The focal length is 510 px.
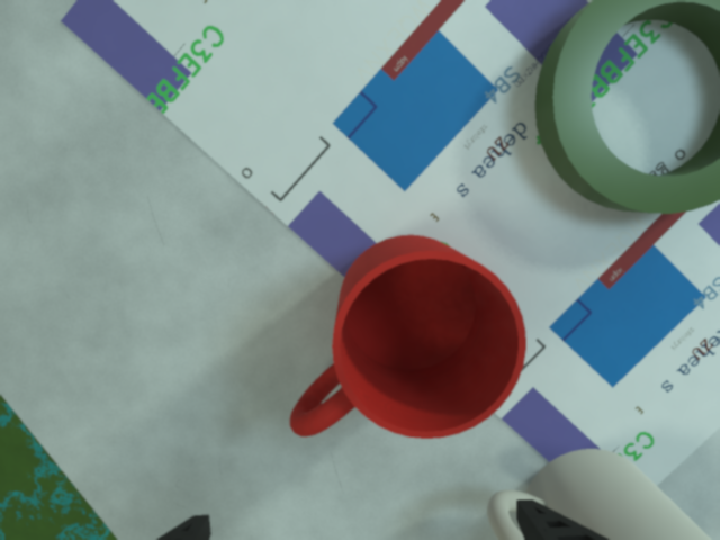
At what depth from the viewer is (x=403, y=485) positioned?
285 mm

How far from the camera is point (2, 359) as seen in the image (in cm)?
27.3

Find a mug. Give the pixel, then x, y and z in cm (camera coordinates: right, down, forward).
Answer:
(417, 343), at (3.0, 3.9, 26.8)

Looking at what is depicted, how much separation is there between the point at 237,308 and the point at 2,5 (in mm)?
185

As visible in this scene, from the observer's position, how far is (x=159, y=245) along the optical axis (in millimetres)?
264

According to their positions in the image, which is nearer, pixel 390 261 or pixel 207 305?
pixel 390 261

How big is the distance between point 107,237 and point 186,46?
104 millimetres

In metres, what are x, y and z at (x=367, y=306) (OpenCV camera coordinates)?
(0.004, 0.019, 0.265)

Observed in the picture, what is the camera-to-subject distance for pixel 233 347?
272mm

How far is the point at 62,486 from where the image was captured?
1250 mm

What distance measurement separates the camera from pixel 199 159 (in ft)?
0.846

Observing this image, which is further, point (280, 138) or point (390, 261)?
point (280, 138)

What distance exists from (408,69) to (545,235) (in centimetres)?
10.9

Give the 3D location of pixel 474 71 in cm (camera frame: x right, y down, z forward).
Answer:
(5.6, -9.8, 25.2)

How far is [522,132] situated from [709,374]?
0.166 metres

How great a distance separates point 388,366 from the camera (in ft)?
0.884

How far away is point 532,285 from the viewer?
268 millimetres

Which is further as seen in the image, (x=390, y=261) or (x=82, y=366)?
(x=82, y=366)
